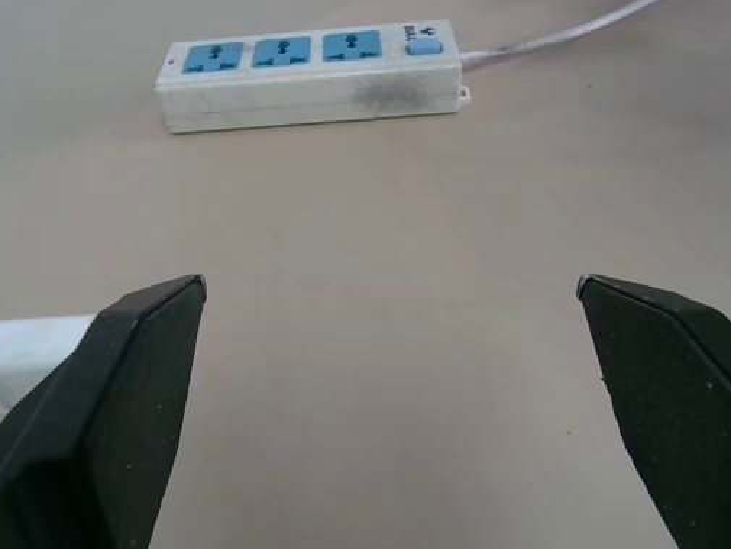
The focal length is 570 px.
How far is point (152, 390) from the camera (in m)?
0.075
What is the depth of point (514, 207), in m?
0.270
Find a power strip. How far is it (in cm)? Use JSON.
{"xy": [388, 70], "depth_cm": 30.8}
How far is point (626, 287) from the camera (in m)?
0.089
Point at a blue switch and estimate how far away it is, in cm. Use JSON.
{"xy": [420, 47], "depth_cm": 31.1}
